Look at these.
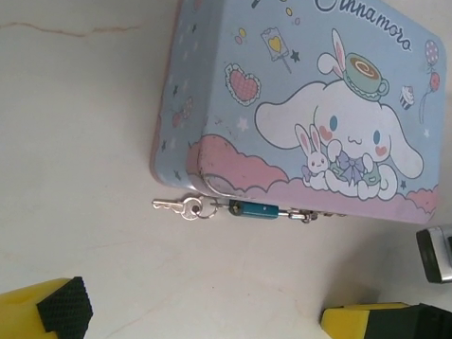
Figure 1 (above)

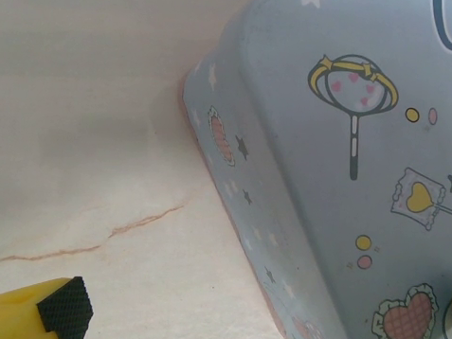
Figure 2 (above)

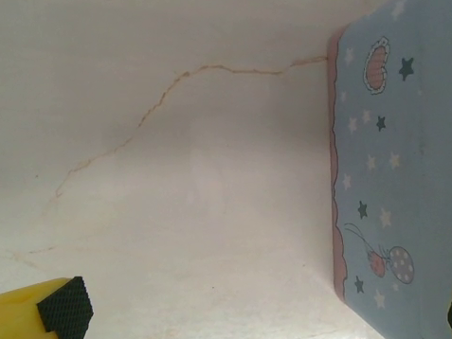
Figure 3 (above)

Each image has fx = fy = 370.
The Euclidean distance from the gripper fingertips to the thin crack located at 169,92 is 8.4 cm.
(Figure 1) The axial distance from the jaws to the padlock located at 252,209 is 12.5 cm.
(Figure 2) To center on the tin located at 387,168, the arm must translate right.
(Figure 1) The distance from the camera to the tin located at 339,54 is 19.6 cm.
